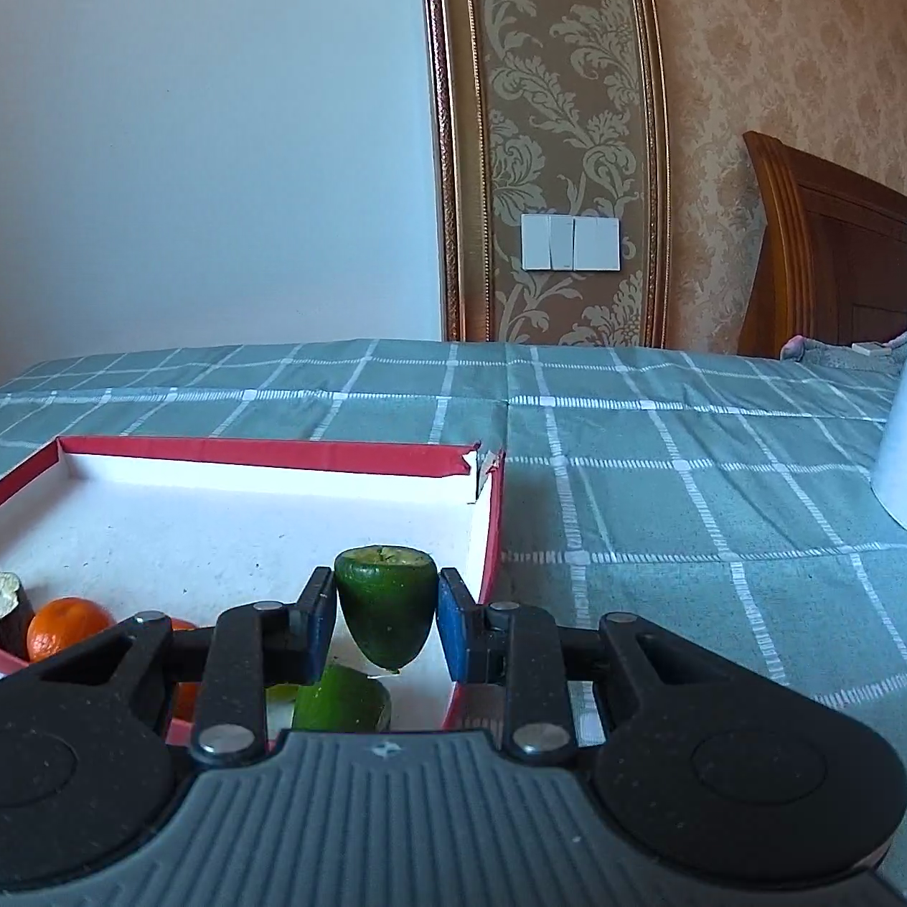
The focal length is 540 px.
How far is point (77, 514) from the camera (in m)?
0.322
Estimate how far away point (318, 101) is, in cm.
70.2
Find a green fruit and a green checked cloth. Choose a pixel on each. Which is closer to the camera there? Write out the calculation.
Green fruit: at (388, 588), depth ≈ 12.5 cm
Green checked cloth: at (695, 494), depth ≈ 30.6 cm
Comparison: 12.5 < 30.6
Answer: green fruit
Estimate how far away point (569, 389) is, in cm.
46.6
